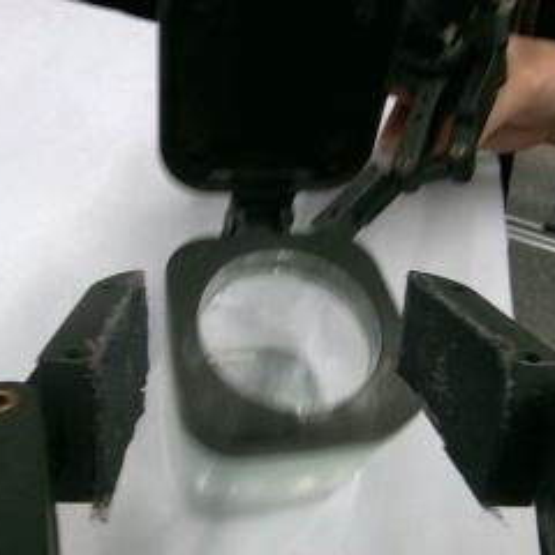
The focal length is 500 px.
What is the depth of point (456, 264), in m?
0.29
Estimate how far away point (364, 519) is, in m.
0.20
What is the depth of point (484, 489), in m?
0.07
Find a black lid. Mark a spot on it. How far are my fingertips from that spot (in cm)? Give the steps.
Where the fingertips would meet: at (273, 310), depth: about 11.4 cm
Black lid: at (274, 63), depth: about 14.9 cm
Forward = object depth - fingertip depth = 14.9 - 11.4 = 3.5 cm
Right of the fingertips: about 0.3 cm
Down from the fingertips: about -7.1 cm
Straight-line distance = sqrt(forward^2 + right^2 + down^2) = sqrt(3.5^2 + 0.3^2 + (-7.1)^2) = 7.9 cm
